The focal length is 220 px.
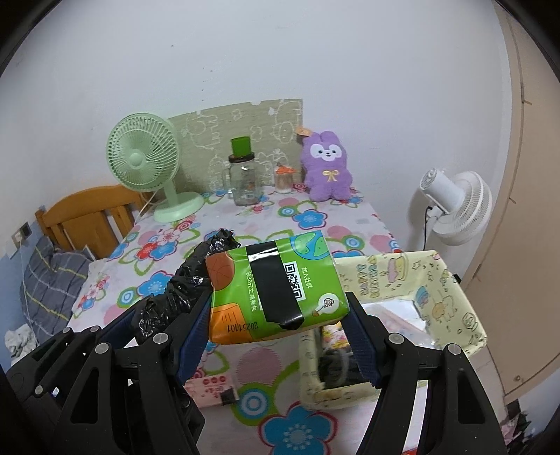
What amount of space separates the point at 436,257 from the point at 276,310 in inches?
9.78

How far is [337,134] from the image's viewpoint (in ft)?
1.995

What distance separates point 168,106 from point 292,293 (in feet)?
2.348

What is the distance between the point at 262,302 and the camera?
10.5 centimetres

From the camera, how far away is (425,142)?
0.598 metres

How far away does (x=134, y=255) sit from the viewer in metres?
0.449

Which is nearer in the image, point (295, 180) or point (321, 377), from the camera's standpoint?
point (321, 377)

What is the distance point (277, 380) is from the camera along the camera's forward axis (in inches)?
8.72

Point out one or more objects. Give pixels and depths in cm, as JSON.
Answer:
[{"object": "green tissue pack", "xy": [277, 294], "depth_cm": 10.6}, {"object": "yellow patterned box", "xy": [452, 298], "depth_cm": 18.8}]

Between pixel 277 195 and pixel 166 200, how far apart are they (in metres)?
0.364

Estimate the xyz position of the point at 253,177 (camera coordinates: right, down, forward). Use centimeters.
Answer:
(-6.6, -16.8, 55.8)

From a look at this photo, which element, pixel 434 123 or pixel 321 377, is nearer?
pixel 321 377

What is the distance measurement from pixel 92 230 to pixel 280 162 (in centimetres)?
90.7

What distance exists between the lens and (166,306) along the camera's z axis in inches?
4.54

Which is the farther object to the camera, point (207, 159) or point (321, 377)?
point (207, 159)

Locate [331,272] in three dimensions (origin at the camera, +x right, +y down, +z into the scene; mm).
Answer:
(27, 17, 109)

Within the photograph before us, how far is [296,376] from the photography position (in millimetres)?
224

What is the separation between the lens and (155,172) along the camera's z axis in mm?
446
